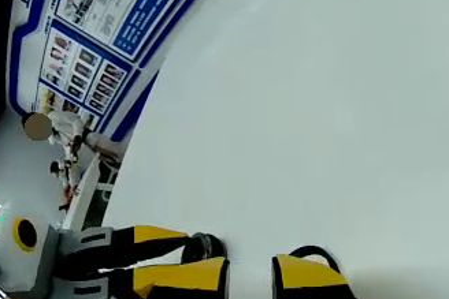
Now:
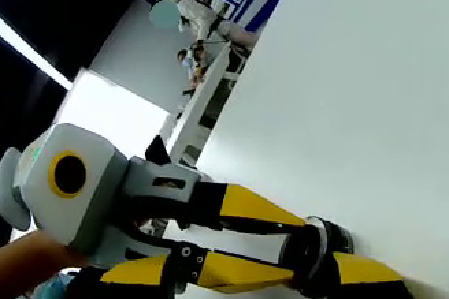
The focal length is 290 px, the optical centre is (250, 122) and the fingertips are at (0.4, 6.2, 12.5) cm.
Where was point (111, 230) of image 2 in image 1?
[57, 280]
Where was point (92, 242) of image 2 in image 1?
[46, 291]
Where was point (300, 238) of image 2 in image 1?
[190, 248]
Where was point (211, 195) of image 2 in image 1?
[125, 235]
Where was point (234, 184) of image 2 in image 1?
[139, 226]
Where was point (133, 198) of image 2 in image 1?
[68, 255]
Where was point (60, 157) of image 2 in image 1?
[20, 220]
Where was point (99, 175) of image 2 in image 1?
[44, 236]
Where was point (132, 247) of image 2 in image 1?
[78, 286]
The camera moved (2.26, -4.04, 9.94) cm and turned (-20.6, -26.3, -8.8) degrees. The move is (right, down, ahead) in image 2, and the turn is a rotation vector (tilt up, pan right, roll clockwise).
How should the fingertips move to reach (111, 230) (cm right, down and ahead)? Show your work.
Match in image 1: (57, 280)
Lens distortion: too large to triangulate
Estimated depth ≈ 16.2 cm
Right of the camera ≈ -9.0 cm
Down from the camera ≈ 7.0 cm
From the fingertips = (right, down, depth) - fingertips = (-9.0, 7.0, 16.2) - (0.4, 6.2, 12.5) = (-9.4, 0.8, 3.7) cm
Between the fingers? no
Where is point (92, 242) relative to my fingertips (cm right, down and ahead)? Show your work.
Match in image 1: (46, 291)
Lens distortion: too large to triangulate
Estimated depth ≈ 15.2 cm
Right of the camera ≈ -10.0 cm
Down from the camera ≈ 7.6 cm
From the fingertips = (right, down, depth) - fingertips = (-10.0, 7.6, 15.2) - (0.4, 6.2, 12.5) = (-10.4, 1.4, 2.7) cm
Between the fingers? no
